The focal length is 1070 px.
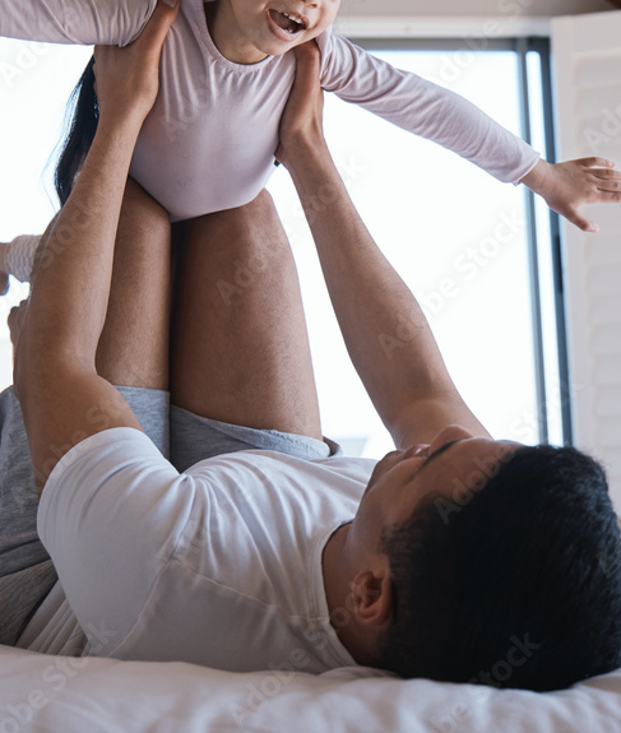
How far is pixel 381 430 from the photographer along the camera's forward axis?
3.53m

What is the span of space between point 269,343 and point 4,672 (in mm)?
687

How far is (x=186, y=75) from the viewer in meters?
1.50

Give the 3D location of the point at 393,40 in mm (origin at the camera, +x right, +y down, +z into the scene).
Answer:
(283, -1112, 3588)

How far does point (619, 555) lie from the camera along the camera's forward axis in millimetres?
809

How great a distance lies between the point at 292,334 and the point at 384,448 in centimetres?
226

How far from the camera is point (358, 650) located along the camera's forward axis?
2.89 feet

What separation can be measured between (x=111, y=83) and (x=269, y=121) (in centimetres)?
25

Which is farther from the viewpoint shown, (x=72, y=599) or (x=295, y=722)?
(x=72, y=599)

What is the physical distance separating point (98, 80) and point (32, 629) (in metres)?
0.78

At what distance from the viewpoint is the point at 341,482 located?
1071mm

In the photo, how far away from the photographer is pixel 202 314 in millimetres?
1434

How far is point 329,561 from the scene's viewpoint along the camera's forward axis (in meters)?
0.91

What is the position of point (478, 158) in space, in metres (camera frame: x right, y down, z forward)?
(0.28, -0.35, 1.80)

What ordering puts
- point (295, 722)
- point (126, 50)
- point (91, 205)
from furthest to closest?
point (126, 50) → point (91, 205) → point (295, 722)

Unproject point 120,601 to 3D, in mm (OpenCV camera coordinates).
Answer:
(-153, 187, 870)

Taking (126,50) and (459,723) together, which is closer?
(459,723)

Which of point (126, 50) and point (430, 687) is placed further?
point (126, 50)

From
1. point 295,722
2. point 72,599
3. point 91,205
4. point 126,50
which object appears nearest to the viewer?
point 295,722

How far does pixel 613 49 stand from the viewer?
3.29 m

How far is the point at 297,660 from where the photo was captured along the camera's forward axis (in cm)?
90

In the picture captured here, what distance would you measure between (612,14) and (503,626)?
2902 mm

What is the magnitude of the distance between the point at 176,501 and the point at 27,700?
20cm
